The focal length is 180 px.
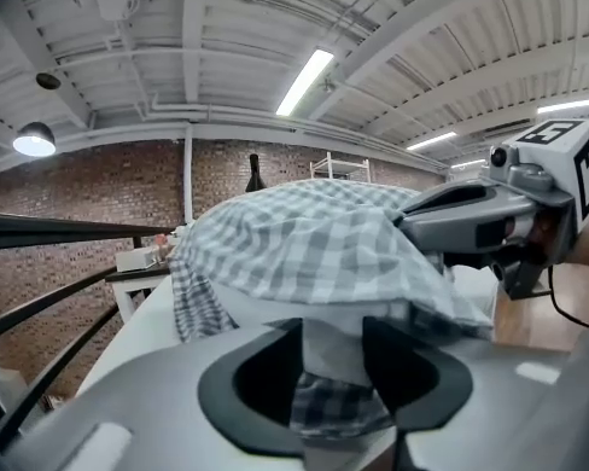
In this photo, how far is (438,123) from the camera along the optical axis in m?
2.972

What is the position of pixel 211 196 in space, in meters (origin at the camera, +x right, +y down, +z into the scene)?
(-1.311, -0.603, 2.805)

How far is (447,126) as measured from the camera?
2960 millimetres

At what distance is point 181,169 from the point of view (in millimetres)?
2616

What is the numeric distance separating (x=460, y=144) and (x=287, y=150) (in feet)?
14.923

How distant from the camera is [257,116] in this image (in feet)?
8.796

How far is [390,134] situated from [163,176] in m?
4.766

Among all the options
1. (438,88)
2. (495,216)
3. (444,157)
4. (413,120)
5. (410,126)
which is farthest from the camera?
(444,157)

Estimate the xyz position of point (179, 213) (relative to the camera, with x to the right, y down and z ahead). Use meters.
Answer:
(-1.764, -0.323, 2.640)

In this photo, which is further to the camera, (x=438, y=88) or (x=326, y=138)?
(x=326, y=138)

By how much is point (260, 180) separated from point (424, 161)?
5330mm

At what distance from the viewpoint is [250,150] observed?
9.822 feet

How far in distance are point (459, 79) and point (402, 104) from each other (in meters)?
1.152

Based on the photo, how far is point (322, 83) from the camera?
69.80 inches

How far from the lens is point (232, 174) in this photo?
290.7 centimetres

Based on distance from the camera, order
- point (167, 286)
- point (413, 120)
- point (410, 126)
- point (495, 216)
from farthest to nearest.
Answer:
1. point (410, 126)
2. point (413, 120)
3. point (167, 286)
4. point (495, 216)

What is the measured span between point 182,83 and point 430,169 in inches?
262.22

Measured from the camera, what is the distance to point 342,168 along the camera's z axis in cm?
326.2

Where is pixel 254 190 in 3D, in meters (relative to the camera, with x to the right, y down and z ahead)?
(-0.234, -0.255, 1.033)

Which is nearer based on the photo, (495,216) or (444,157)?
(495,216)

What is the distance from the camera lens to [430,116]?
2.764 meters

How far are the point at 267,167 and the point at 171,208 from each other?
166.9 centimetres

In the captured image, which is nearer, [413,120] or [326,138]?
[413,120]
